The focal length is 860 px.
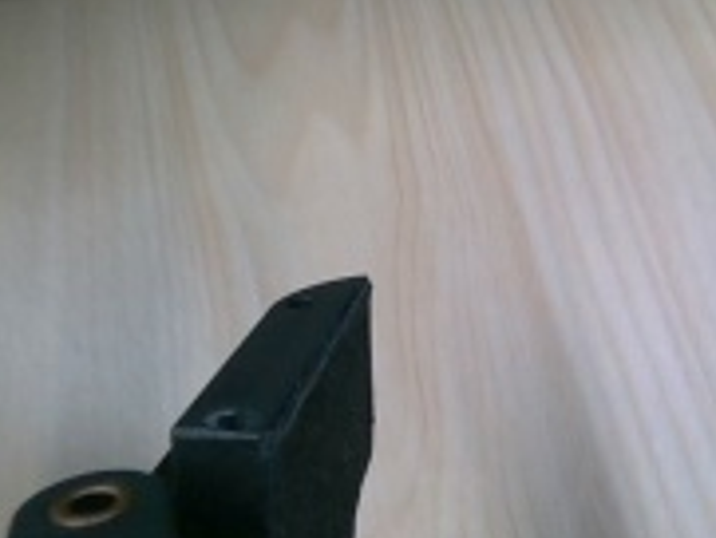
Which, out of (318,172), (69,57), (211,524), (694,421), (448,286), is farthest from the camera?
(69,57)

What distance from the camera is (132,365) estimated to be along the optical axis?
19.1cm

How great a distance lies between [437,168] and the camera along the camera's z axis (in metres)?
0.20

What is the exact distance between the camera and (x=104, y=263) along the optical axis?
20.7 centimetres

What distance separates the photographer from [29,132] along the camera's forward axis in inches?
9.17

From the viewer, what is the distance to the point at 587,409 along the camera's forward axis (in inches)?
6.59

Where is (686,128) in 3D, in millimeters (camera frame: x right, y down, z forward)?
(80, -34, 200)

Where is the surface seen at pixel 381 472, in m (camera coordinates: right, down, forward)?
(0.005, 0.040, 0.169)

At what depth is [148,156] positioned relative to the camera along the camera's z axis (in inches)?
8.76

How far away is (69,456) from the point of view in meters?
0.18

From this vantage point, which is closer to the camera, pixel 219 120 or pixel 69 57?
pixel 219 120

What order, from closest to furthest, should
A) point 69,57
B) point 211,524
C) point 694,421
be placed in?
point 211,524
point 694,421
point 69,57

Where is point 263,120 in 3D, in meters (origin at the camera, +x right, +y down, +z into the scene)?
(-0.022, -0.037, 0.222)

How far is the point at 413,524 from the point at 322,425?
8.8 centimetres

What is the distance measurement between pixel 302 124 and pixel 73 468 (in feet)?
0.31

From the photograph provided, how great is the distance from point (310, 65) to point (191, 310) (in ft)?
0.25

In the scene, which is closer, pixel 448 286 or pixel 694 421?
pixel 694 421

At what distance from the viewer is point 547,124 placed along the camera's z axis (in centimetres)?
20.7

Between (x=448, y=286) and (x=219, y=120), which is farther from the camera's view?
(x=219, y=120)

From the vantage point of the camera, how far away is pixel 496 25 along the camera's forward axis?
0.748ft

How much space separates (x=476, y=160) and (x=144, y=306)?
0.08 meters

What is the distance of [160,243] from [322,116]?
0.05m

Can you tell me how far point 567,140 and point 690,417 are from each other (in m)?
0.07
